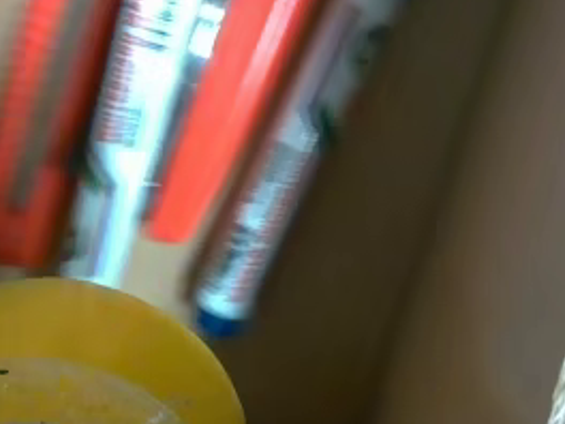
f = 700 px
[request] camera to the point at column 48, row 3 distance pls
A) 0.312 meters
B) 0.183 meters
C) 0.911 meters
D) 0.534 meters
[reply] B
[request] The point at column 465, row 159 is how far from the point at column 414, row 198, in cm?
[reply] 1.6 centimeters.
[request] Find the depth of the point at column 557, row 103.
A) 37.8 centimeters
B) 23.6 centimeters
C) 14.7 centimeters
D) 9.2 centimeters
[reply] C
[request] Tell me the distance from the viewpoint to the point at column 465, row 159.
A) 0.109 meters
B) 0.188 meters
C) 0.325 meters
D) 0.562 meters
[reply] B
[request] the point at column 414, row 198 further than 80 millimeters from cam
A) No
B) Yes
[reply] B
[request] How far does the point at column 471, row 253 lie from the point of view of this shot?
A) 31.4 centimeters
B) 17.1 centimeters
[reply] B
